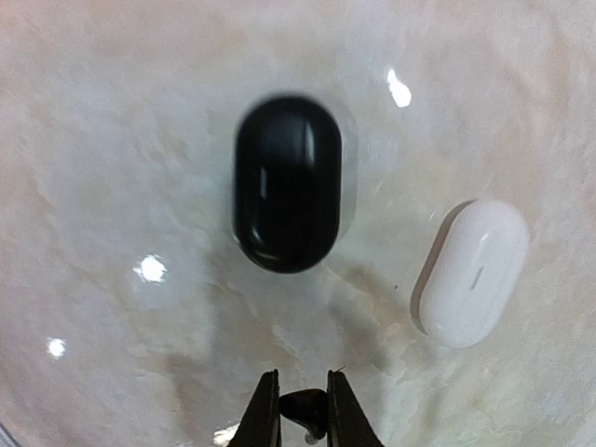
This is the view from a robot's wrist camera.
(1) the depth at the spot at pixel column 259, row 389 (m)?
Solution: Around 0.079 meters.
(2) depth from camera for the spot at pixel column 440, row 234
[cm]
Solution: Around 13.3 centimeters.
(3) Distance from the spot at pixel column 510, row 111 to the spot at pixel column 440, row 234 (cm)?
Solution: Around 7.2 centimeters.
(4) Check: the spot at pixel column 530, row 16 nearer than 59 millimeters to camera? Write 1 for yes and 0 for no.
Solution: 0
